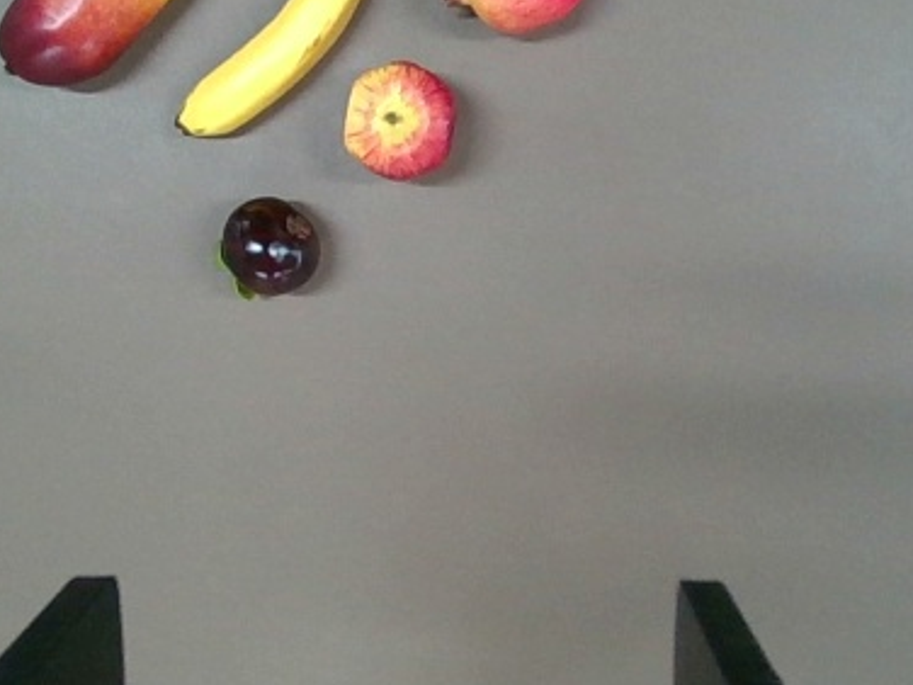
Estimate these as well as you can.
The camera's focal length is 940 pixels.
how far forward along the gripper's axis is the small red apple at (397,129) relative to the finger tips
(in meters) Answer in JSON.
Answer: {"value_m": 0.387}
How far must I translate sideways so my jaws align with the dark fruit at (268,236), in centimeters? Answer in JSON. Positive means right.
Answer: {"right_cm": -10.3}
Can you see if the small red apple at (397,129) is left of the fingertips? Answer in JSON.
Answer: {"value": true}
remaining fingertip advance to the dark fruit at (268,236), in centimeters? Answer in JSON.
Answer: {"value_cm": 40.5}
